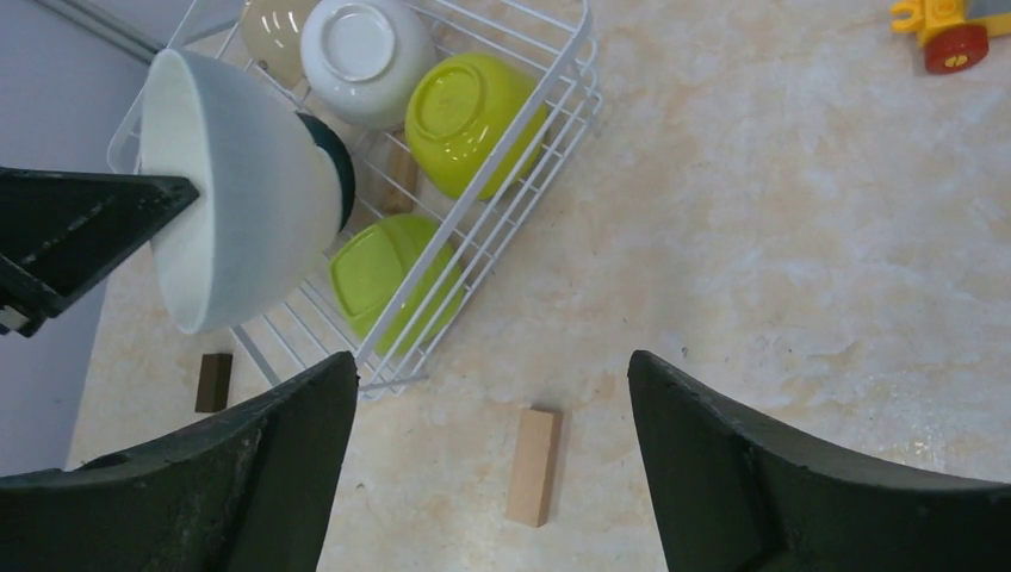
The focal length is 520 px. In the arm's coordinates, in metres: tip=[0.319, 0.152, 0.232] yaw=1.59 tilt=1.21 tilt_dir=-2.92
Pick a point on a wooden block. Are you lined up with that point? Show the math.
Wooden block: at (532, 482)
Going straight down, the gripper lands at: (653, 407)
Gap right in the image ≈ -0.081 m
Gap up in the image ≈ -0.047 m
Image right, in the arm's axes = (cos(yaw), sin(yaw)) = (cos(1.59), sin(1.59)) = (-0.019, 1.000)
Image up, in the arm's axes = (-sin(yaw), cos(yaw)) = (-1.000, -0.019)
Move = gap right × image right + gap up × image up = -0.081 × (-0.019, 1.000) + (-0.047) × (-1.000, -0.019) = (0.049, -0.080) m
Goal = tip + move = (0.319, 0.152) + (0.049, -0.080) = (0.368, 0.072) m
Length of the move = √(0.049² + (-0.080)²) = 0.094 m
Lined up (within 0.02 m)? 0.094 ≥ 0.02, so no
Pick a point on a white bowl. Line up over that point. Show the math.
White bowl: at (370, 58)
Going straight down, the gripper lands at: (653, 407)
Gap right in the image ≈ -0.171 m
Gap up in the image ≈ 0.259 m
Image right, in the arm's axes = (cos(yaw), sin(yaw)) = (cos(1.59), sin(1.59)) = (-0.019, 1.000)
Image up, in the arm's axes = (-sin(yaw), cos(yaw)) = (-1.000, -0.019)
Move = gap right × image right + gap up × image up = -0.171 × (-0.019, 1.000) + 0.259 × (-1.000, -0.019) = (-0.256, -0.176) m
Goal = tip + move = (0.319, 0.152) + (-0.256, -0.176) = (0.063, -0.024) m
Length of the move = √((-0.256)² + (-0.176)²) = 0.311 m
Lined up already (within 0.02 m)? 0.311 ≥ 0.02, so no
